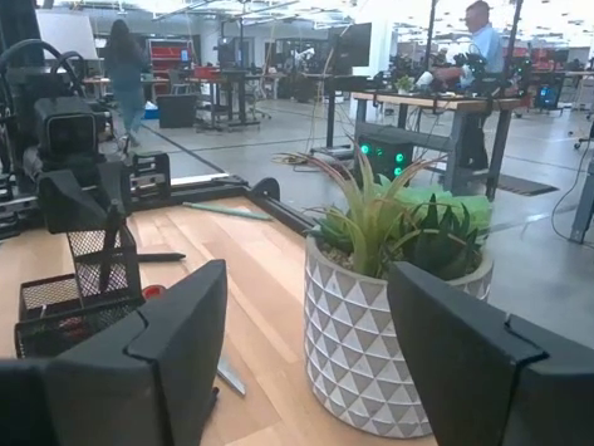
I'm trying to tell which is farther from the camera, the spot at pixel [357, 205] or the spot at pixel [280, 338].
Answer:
I'd go with the spot at pixel [280, 338].
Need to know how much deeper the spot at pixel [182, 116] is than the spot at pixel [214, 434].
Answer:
That's about 4531 millimetres.
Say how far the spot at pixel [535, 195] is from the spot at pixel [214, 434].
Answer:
My estimate is 3858 millimetres.
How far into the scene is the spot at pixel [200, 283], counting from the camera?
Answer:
It's roughly 88 millimetres from the lens.
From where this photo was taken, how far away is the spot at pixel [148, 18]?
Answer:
Estimated at 4416 millimetres.
